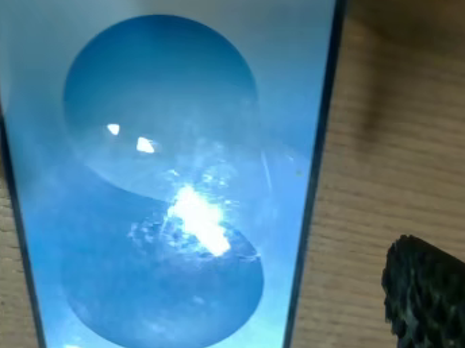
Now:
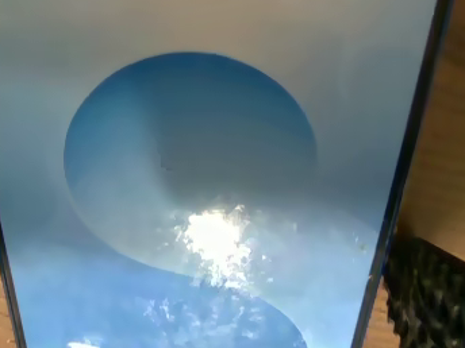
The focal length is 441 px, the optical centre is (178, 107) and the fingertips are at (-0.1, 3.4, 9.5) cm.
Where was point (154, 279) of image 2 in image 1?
[135, 205]
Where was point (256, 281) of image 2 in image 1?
[216, 203]
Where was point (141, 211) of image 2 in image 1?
[123, 145]
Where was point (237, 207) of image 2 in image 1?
[199, 140]
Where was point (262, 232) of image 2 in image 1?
[220, 162]
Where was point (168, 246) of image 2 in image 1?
[146, 175]
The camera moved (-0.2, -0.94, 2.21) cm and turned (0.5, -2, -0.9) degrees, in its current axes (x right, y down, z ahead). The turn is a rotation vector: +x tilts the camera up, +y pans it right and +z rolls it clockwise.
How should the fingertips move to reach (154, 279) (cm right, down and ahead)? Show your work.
Same point in image 1: (135, 205)
Lens distortion: small
With the camera's turn undone = (135, 205) rotated by (-0.5, 2, 0.9) degrees = (149, 208)
Shift in y = 208 - 279 = -71 px
Pixels from centre = 208 - 107 = 101 px
Depth = (focal length · move down - pixels from centre · move ahead) / shift = (441 · (-0.94) - 101 · 2.21) / (-71) = (-414.54 - 223.21) / (-71) = -637.75 / (-71) = 9.0 cm
Right of the camera = (x - centre x) · depth / focal length = (154 - 178) · 9.0 / 441 = -0.5 cm
Down from the camera = (y - centre y) · depth / focal length = (279 - 107) · 9.0 / 441 = 3.5 cm
Offset = (right, down, depth) - fingertips = (-0.5, 3.5, 9.0) - (-0.1, 3.4, 9.5) = (-0.4, 0.1, -0.5) cm
Would closing now pinch that exact spot? yes
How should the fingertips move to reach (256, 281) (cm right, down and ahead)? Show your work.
Same point in image 1: (216, 203)
Lens distortion: small
With the camera's turn undone = (216, 203) rotated by (-0.5, 2, 0.9) degrees = (230, 208)
Shift in y = 208 - 281 = -73 px
Pixels from centre = 208 - 107 = 101 px
Depth = (focal length · move down - pixels from centre · move ahead) / shift = (441 · (-0.94) - 101 · 2.21) / (-73) = (-414.54 - 223.21) / (-73) = -637.75 / (-73) = 8.7 cm
Right of the camera = (x - centre x) · depth / focal length = (256 - 178) · 8.7 / 441 = 1.5 cm
Down from the camera = (y - centre y) · depth / focal length = (281 - 107) · 8.7 / 441 = 3.4 cm
Offset = (right, down, depth) - fingertips = (1.5, 3.4, 8.7) - (-0.1, 3.4, 9.5) = (1.6, 0.0, -0.8) cm
Would closing now pinch that exact spot? yes
